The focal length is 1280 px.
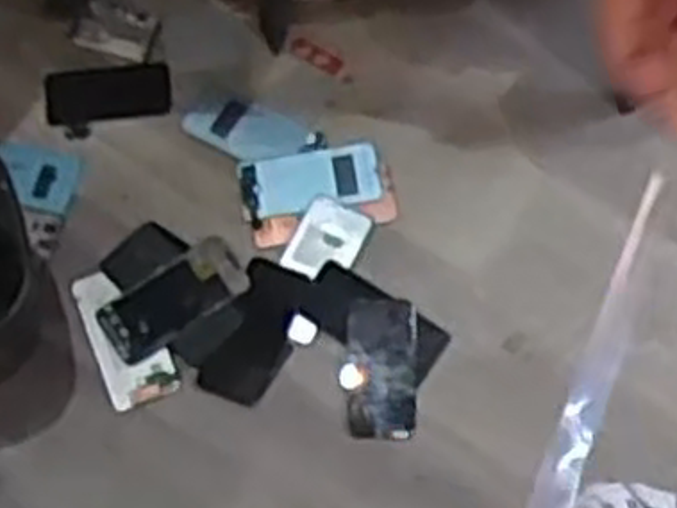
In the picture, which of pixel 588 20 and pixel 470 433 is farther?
pixel 588 20

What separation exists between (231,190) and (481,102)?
0.294 m

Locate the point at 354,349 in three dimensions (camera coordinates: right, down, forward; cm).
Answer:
(1.7, 9.9, 132.9)

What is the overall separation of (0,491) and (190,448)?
0.198 metres

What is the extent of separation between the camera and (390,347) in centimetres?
133.1

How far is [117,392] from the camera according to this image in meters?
1.329

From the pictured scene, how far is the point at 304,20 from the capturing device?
58.55 inches

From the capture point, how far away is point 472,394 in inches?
51.64

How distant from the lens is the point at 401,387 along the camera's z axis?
51.65 inches

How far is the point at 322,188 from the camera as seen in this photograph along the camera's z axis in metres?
1.403

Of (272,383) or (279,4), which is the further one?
(279,4)

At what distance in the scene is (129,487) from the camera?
1292 millimetres

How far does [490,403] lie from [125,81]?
563 mm

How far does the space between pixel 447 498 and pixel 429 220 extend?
0.297m

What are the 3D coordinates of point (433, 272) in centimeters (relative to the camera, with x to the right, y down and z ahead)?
(10.0, 2.0, 135.1)

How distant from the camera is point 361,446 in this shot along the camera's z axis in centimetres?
128.6

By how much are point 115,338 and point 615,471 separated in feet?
1.743

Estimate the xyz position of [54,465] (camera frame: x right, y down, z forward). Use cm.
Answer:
(-29.0, 21.7, 131.3)

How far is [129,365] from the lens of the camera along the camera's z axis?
1338 mm

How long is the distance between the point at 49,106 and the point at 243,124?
229 mm

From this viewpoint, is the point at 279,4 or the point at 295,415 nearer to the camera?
the point at 295,415
